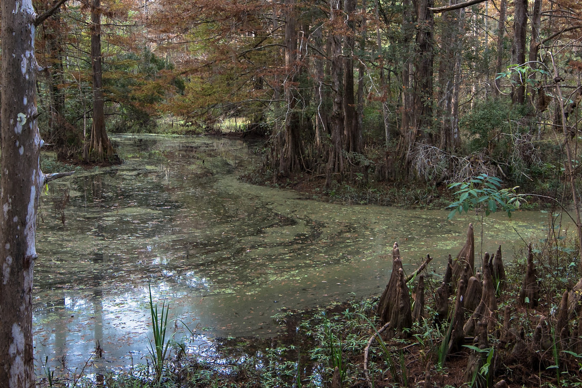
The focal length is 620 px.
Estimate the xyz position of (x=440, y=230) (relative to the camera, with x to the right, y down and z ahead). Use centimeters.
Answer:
(204, 48, 853)

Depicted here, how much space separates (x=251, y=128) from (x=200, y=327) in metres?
17.3

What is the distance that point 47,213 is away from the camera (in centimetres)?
957

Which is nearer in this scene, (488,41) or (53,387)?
(53,387)

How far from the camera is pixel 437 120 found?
11018 millimetres

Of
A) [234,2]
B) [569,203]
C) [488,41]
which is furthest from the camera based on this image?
[488,41]

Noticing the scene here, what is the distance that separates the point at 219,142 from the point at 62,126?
295 inches

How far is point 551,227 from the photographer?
5291 mm

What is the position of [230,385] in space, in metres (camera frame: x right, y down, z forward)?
(-0.37, 1.16, 3.87)

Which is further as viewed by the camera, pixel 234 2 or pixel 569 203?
pixel 234 2

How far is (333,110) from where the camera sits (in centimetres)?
1173

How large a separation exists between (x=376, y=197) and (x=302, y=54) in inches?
121

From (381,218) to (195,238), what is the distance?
2883 millimetres

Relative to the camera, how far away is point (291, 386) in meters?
3.92

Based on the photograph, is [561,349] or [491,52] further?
[491,52]

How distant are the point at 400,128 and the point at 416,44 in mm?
1690

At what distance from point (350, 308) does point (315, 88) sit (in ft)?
24.5

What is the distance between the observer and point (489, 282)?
15.1ft

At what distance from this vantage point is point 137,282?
6.29 m

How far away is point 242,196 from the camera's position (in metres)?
11.4

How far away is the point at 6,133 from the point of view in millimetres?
2778

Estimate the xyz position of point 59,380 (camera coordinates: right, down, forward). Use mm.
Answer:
(-1433, 1144, 3901)

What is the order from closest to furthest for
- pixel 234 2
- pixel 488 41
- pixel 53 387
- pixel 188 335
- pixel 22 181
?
pixel 22 181 → pixel 53 387 → pixel 188 335 → pixel 234 2 → pixel 488 41
